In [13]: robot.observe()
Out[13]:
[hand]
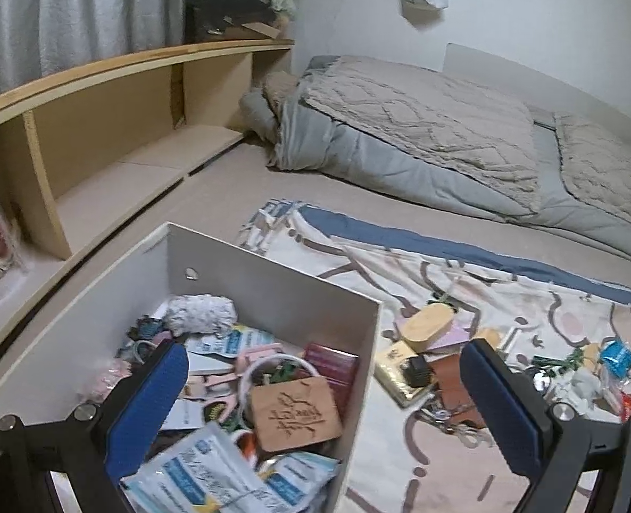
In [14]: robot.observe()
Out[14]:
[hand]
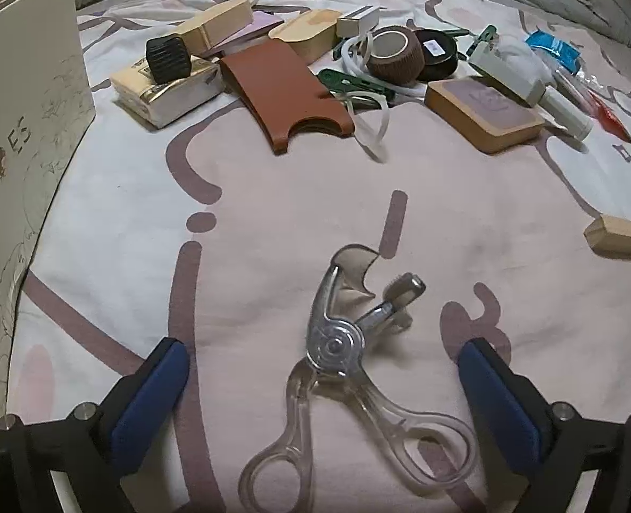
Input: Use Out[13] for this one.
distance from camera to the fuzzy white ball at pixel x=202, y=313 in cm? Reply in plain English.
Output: Close to 34.1 centimeters.
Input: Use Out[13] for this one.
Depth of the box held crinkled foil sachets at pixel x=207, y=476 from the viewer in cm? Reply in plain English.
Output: The box held crinkled foil sachets at pixel x=207, y=476 sits about 19.7 centimeters away.
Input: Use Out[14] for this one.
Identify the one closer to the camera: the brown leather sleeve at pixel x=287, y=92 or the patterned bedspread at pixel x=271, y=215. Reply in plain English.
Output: It's the patterned bedspread.
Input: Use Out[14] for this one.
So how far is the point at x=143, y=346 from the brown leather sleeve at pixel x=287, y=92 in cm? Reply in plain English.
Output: Looks like 15.0 centimeters.
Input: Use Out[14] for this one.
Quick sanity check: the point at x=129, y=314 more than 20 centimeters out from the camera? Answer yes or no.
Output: No
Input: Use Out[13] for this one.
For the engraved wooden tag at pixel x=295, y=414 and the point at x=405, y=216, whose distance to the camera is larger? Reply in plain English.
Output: The point at x=405, y=216 sits farther back.
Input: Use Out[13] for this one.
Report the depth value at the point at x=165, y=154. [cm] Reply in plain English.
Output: 76.4 centimeters.
